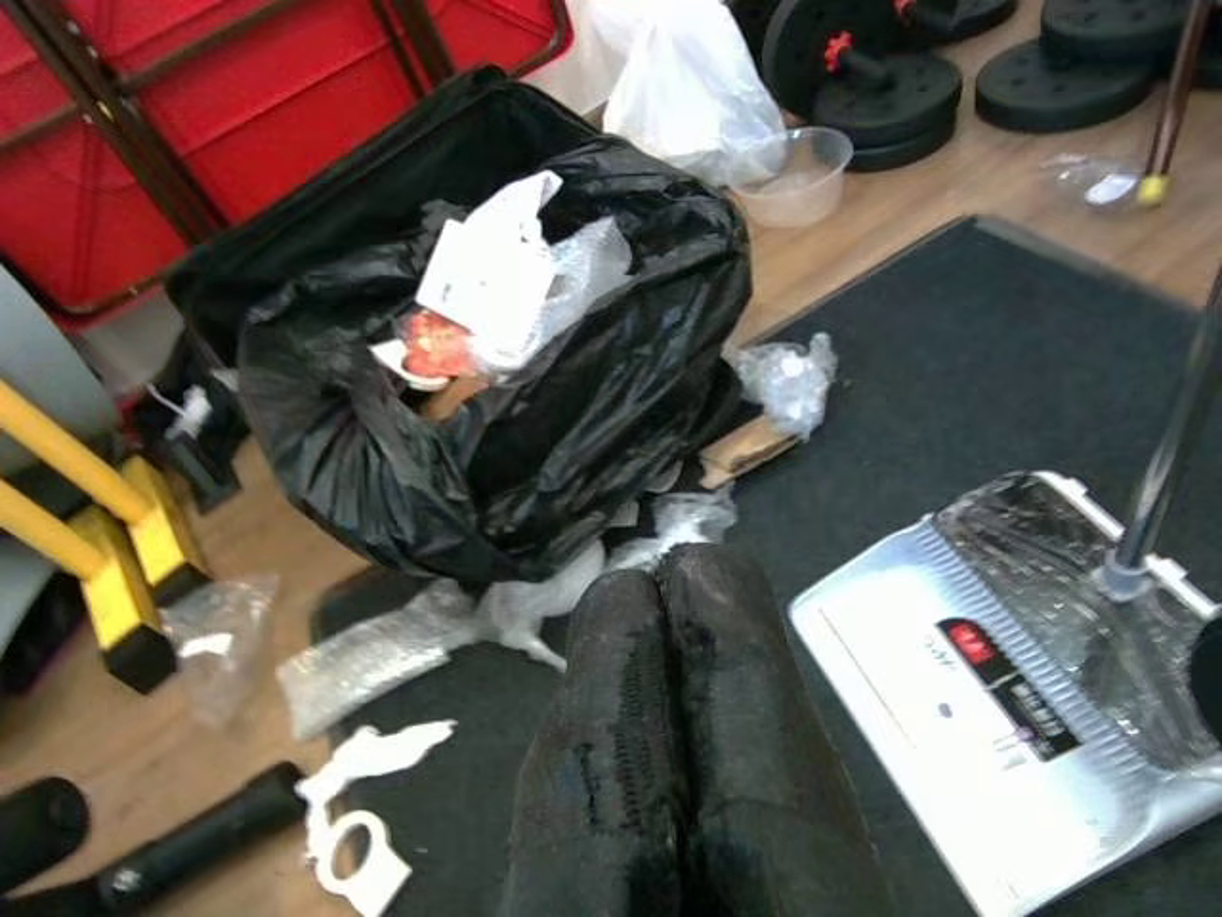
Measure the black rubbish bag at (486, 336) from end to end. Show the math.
Actual size ≈ 49.1 cm
Edges: (276, 475), (709, 190)
Size in pixels = √((709 − 276)² + (475 − 190)²) = 518 px
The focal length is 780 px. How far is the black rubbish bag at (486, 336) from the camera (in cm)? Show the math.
Distance from the camera = focal length × actual size / size in pixels = 780 × 49.1 / 518 = 73.9 cm
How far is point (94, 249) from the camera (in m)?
1.03
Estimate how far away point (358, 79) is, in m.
1.08
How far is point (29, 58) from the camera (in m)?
0.90
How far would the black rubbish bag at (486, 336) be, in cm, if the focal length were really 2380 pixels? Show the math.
Distance from the camera = focal length × actual size / size in pixels = 2380 × 49.1 / 518 = 225.6 cm
